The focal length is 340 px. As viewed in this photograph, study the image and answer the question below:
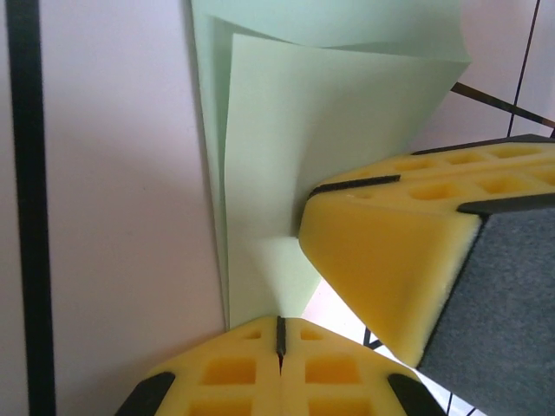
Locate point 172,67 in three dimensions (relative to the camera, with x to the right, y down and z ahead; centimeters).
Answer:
(-1.9, -2.7, 6.4)

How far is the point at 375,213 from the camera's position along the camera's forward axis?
0.235ft

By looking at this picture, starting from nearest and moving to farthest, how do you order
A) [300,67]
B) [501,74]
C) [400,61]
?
[300,67] → [400,61] → [501,74]

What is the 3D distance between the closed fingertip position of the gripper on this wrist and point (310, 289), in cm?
1.6

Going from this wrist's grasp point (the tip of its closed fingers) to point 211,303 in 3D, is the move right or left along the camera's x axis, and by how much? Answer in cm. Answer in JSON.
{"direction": "left", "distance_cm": 1.7}

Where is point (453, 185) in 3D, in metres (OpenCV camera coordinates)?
(0.039, -0.005, 0.076)

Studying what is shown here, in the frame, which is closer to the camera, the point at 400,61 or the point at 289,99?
the point at 289,99

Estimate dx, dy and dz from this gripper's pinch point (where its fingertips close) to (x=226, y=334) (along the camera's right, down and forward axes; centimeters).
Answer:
(-1.3, -0.5, -1.4)

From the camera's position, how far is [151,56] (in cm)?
6.1

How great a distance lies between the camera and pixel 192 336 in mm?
79

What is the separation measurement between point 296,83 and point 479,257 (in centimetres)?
5.4

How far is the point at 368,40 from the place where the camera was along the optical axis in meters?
0.10

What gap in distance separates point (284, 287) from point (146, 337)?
38 millimetres

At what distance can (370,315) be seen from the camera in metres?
0.07

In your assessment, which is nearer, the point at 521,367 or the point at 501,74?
the point at 521,367

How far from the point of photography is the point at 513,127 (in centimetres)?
17.7

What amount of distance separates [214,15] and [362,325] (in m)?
0.11

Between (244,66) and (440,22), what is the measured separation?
82mm

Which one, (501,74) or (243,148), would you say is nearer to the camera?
(243,148)

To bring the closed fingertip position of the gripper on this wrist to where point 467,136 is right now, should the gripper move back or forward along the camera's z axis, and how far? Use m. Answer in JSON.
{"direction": "forward", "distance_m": 0.053}

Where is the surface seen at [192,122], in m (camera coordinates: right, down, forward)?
(-0.017, -0.017, 0.068)

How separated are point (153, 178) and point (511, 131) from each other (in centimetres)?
18.6

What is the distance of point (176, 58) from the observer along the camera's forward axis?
0.06 m

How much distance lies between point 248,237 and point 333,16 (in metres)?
0.06

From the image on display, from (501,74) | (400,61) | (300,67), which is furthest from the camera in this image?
(501,74)

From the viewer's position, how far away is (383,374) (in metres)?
0.06

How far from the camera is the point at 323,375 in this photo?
0.241 feet
